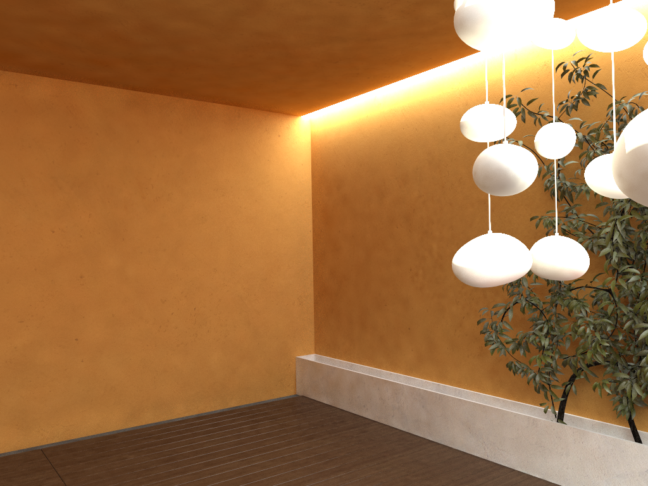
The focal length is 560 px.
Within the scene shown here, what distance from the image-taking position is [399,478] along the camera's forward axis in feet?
12.2

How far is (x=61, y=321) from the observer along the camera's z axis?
15.2ft

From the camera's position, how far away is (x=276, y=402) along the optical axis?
566cm

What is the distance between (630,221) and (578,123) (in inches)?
28.9

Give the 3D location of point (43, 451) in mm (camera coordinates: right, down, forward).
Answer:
(-2175, 1619, 4358)

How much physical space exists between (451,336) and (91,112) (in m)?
3.59

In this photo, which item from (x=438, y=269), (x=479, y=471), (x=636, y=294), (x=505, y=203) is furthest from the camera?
(x=438, y=269)

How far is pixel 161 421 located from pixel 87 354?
93cm

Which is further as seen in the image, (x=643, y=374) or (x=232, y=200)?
(x=232, y=200)

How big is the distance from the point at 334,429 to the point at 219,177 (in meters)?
2.61

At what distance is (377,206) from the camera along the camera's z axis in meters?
5.32

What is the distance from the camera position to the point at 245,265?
5.68m

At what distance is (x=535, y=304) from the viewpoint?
368 cm

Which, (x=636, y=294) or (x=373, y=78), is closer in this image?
(x=636, y=294)

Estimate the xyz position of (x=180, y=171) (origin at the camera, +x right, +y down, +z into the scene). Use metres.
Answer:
(-1.36, -0.67, 5.29)

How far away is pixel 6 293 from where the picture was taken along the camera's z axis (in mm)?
4411

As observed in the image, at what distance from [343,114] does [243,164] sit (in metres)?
1.14

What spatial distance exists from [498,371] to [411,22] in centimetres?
259

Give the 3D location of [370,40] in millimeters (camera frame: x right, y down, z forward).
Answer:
(327, -1420, 3942)

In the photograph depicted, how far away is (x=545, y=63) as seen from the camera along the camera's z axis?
391cm

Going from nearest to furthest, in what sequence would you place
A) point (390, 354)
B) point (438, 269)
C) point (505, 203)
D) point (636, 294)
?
point (636, 294), point (505, 203), point (438, 269), point (390, 354)

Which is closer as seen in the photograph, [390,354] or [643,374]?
[643,374]

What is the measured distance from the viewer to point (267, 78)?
4.76 meters
